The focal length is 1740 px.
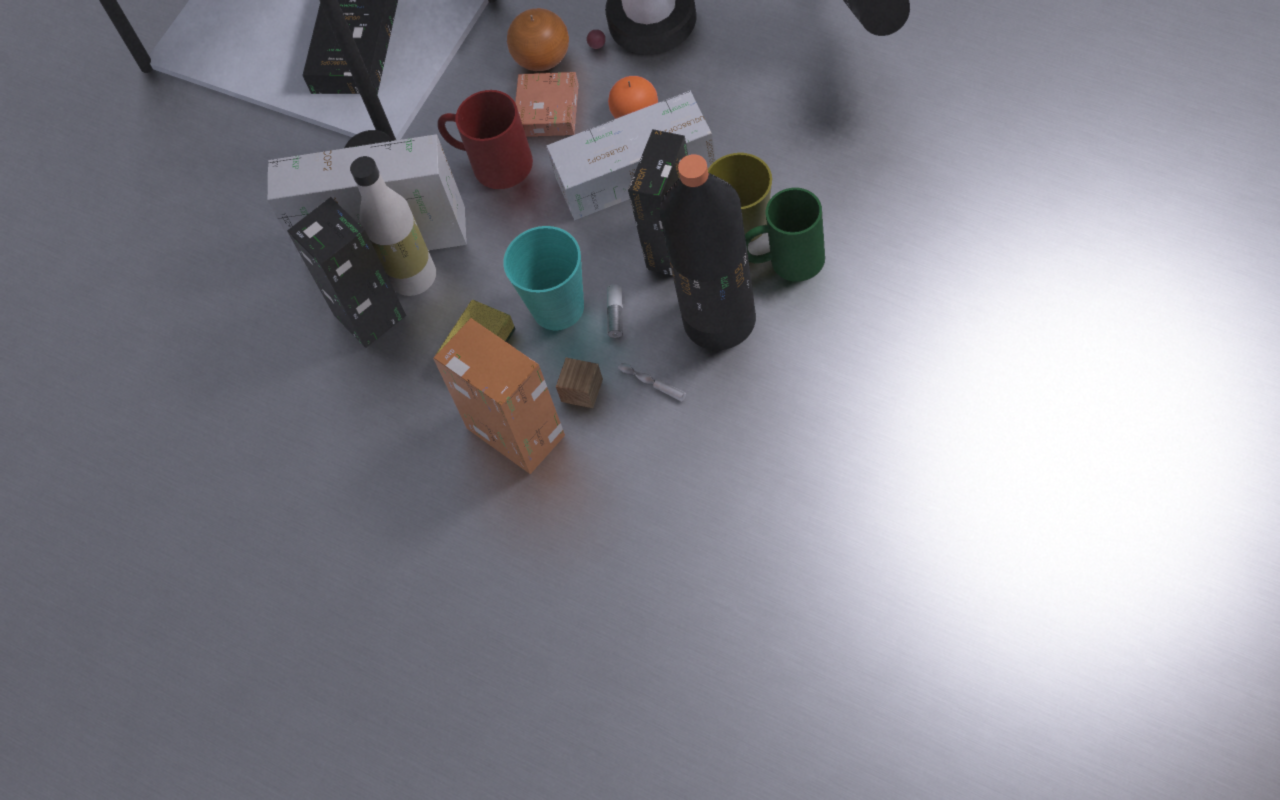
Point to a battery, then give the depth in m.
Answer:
(614, 311), 2.087 m

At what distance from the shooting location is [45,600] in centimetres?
202.4

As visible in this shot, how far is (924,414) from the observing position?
6.527 ft

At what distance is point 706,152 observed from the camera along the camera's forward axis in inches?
85.01

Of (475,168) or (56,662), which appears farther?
(475,168)

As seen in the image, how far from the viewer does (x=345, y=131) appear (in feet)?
7.487

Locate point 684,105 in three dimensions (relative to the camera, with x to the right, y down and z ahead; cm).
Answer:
(5.5, -36.5, 215.5)

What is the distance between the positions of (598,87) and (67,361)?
0.760 m

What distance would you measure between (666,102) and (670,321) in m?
0.284

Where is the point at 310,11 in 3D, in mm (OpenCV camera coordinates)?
(-451, -532, 2385)

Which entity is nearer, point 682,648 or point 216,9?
point 682,648

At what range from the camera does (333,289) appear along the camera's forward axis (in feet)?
6.602

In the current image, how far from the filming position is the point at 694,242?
186.2 cm

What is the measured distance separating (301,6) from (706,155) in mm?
638

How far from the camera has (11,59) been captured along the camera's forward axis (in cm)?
243.2

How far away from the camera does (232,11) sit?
240.4cm

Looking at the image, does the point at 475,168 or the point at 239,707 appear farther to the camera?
the point at 475,168

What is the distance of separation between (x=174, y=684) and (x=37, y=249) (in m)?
0.659
